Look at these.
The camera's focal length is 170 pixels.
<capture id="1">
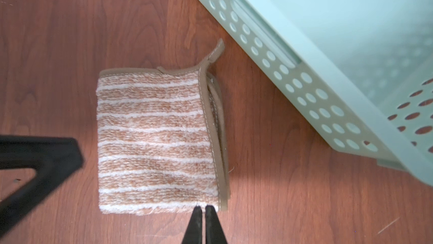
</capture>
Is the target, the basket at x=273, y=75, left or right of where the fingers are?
Right.
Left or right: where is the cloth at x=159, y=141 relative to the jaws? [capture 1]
Left.
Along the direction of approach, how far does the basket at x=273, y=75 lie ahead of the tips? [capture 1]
9.3 centimeters.
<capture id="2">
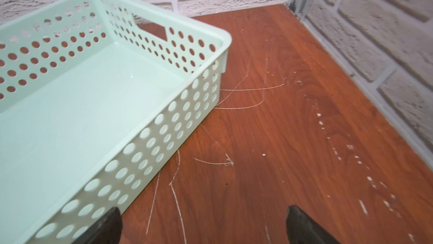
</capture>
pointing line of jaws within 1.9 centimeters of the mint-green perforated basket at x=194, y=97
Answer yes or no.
No.
